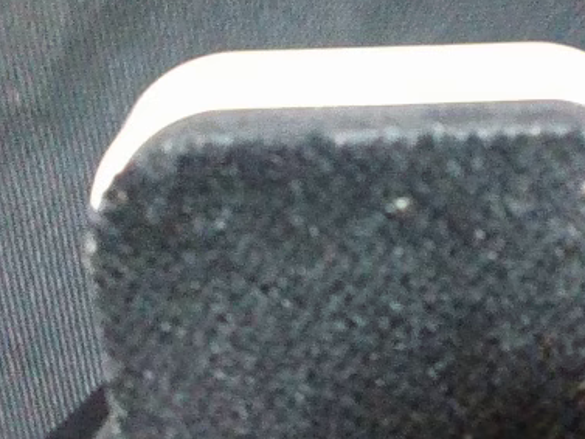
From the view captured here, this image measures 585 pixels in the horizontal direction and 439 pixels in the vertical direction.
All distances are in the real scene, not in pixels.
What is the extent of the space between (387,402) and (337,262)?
0.015 meters

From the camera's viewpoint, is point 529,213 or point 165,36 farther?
point 165,36

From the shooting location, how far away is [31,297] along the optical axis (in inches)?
10.16

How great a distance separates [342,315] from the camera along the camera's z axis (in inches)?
3.37

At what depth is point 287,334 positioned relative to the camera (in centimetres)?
8.7

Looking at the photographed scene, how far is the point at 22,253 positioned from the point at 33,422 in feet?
0.155

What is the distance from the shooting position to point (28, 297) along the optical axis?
10.16 inches

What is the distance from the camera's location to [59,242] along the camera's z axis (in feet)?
0.836

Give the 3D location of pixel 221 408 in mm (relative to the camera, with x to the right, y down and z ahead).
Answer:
(-7, 18, 90)

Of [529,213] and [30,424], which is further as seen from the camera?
[30,424]

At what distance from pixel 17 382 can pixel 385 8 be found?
0.465 feet

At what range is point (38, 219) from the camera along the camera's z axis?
253mm

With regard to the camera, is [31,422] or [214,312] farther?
[31,422]

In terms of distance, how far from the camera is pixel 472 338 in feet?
0.280

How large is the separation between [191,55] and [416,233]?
17.6cm

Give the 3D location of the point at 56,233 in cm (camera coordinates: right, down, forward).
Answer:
(-6.2, 0.4, 25.4)

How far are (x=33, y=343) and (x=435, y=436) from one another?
0.628ft

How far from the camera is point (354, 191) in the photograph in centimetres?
8.2

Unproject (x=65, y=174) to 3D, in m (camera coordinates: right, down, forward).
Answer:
(-0.059, -0.012, 0.251)

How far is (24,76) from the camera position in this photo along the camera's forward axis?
0.246m
